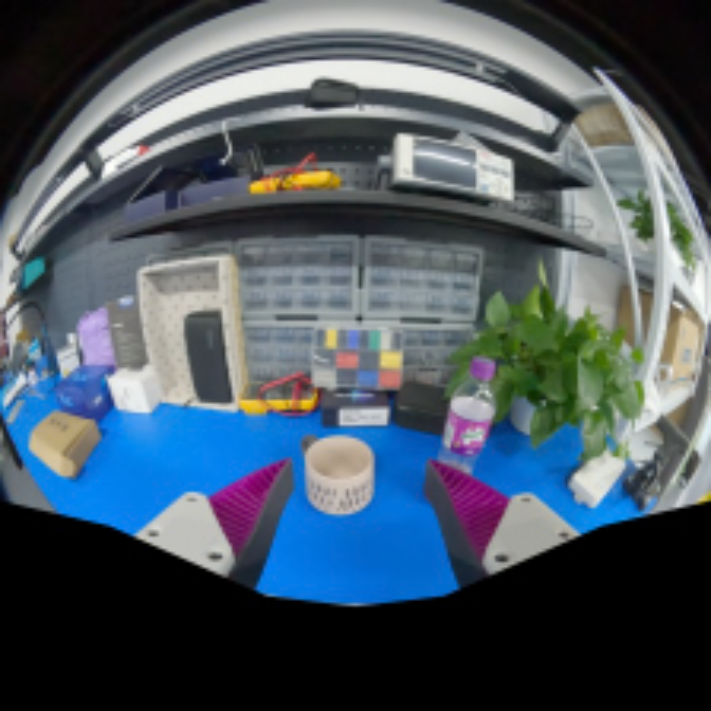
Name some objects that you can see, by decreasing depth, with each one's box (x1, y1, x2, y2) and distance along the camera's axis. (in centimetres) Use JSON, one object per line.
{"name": "clear plastic drawer organizer", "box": [235, 235, 359, 321], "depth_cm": 58.0}
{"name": "black box", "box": [321, 390, 390, 429], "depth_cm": 55.0}
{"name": "black box", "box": [184, 311, 232, 403], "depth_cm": 52.8}
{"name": "black box", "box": [394, 381, 451, 435], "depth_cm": 52.8}
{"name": "black box", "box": [105, 295, 149, 368], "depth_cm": 52.5}
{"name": "white box", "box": [108, 365, 162, 413], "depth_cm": 51.7}
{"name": "beige ceramic mug", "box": [302, 435, 375, 514], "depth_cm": 42.6}
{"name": "plastic bottle", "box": [438, 359, 495, 473], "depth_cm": 30.3}
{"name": "green potted plant", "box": [448, 263, 644, 460], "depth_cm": 27.4}

